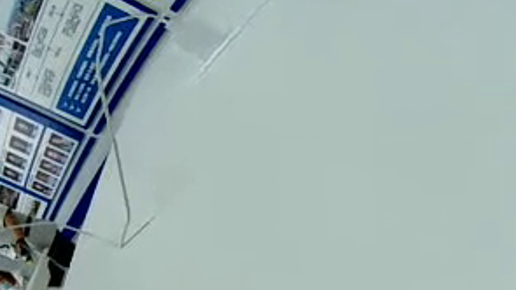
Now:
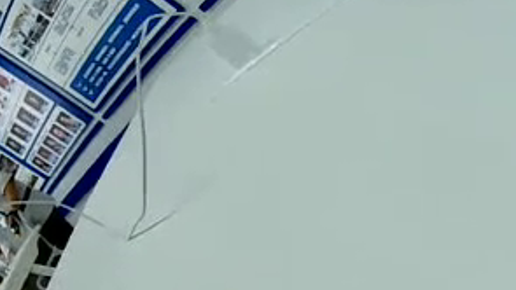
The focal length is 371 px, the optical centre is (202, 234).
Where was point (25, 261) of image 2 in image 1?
[39, 285]
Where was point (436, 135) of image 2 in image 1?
[390, 80]
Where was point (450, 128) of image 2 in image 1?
[403, 70]
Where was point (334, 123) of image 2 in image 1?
[293, 91]
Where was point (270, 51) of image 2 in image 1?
[232, 37]
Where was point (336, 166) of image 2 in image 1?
[297, 133]
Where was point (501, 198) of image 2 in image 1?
[463, 128]
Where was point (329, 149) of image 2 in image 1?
[290, 118]
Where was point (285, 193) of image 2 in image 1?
[253, 170]
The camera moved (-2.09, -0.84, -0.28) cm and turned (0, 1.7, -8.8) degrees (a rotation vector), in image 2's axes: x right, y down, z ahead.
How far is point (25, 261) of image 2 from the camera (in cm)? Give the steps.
Match in image 1: (39, 285)
Lens distortion: too large to triangulate
Depth by eye ~ 188.6 cm
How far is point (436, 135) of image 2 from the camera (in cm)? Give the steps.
Match in image 1: (390, 80)
Lens distortion: too large to triangulate
Depth by eye ~ 14.2 cm
